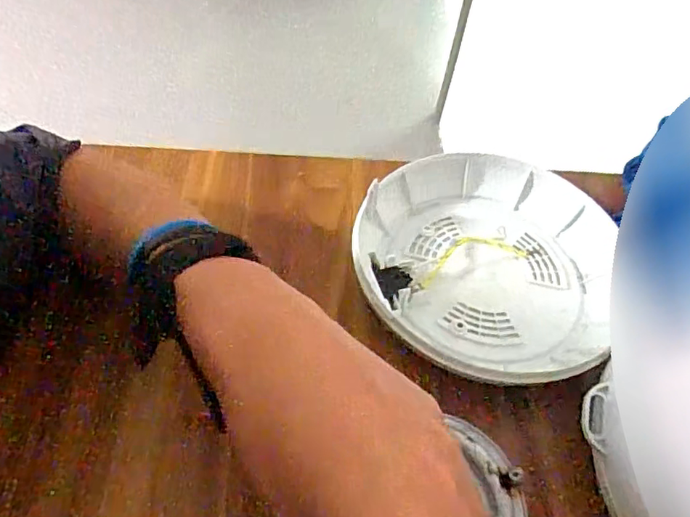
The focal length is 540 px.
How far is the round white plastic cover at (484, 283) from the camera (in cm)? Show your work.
Endpoints: (352, 258), (614, 258)
Real size ≈ 19.6 cm
Size in the image = 614 - 352 = 262 px
Depth = focal length · real size / size in the image = 540 · 19.6 / 262 = 40.4 cm
